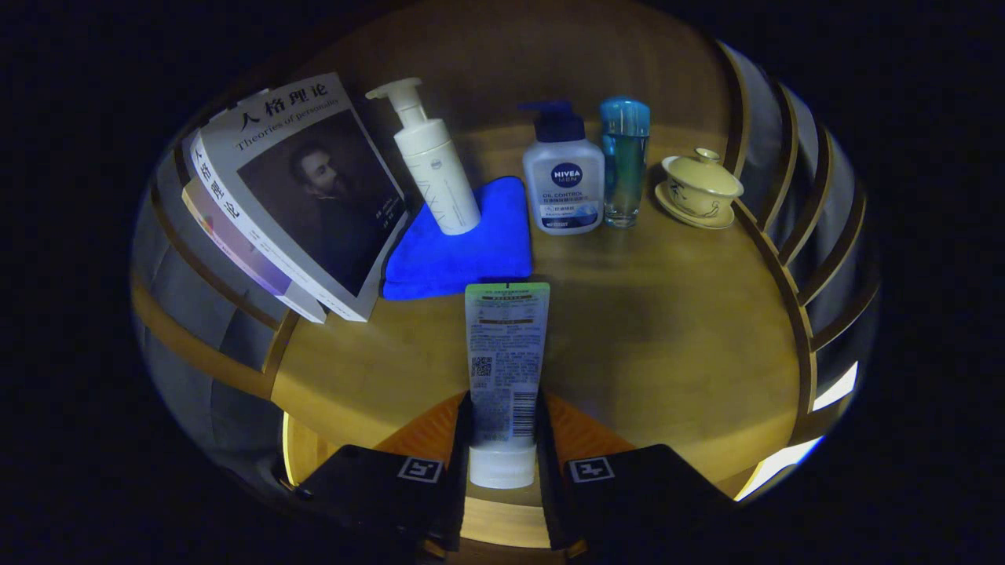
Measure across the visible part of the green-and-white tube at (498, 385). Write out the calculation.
Physical size ≈ 3.5 cm
Edges: (469, 385), (539, 385)
Size in the image = 539 − 469 = 70 px
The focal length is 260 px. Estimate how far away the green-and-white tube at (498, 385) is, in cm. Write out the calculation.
Depth = focal length × physical size ÷ size in the image = 260 × 3.5 ÷ 70 = 13.0 cm
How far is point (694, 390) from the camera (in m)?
0.122
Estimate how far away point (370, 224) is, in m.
0.208
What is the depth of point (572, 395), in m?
0.143
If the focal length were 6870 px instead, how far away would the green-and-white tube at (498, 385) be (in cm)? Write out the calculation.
Depth = focal length × physical size ÷ size in the image = 6870 × 3.5 ÷ 70 = 343.5 cm
